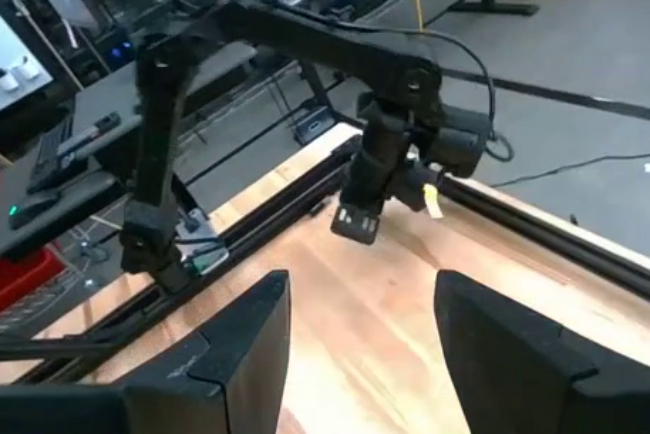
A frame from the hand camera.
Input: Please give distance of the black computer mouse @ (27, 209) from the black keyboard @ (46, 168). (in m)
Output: 0.163 m
